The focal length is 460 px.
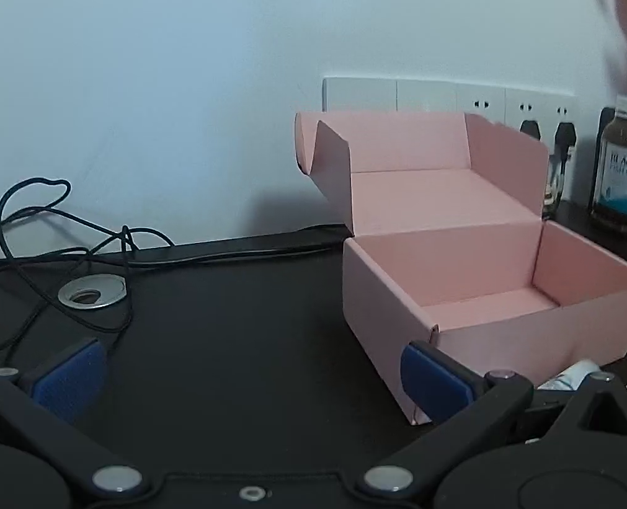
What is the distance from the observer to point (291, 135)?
18.37 inches

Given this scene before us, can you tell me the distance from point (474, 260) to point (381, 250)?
0.080m

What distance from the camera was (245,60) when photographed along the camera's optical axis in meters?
0.425

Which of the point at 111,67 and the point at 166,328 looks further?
the point at 111,67

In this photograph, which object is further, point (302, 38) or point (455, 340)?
point (302, 38)

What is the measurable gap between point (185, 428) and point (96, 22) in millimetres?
365

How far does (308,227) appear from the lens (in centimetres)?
49.1

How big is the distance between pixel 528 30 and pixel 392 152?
13.39 inches

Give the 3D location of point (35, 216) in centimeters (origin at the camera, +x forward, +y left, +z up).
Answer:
(39.5, 27.1, 3.6)

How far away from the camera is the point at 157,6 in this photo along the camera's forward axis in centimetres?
37.7

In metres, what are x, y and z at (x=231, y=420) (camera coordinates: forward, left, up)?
(0.221, 0.039, -0.084)

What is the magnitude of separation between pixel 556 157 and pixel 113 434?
658 mm

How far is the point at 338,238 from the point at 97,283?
23.3 centimetres

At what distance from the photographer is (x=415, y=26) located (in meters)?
0.478

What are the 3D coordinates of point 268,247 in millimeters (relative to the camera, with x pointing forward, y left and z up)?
(435, 42, 7)

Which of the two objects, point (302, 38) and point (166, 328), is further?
point (302, 38)

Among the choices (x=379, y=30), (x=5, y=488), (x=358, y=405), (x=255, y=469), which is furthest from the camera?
(x=379, y=30)

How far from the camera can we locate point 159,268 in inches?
15.22

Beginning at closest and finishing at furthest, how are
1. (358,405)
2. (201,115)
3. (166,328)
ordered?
(358,405), (166,328), (201,115)

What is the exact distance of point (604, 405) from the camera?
0.277 ft

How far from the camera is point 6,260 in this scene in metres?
0.371

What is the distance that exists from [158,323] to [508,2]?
57.1cm

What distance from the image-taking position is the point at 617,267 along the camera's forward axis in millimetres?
266
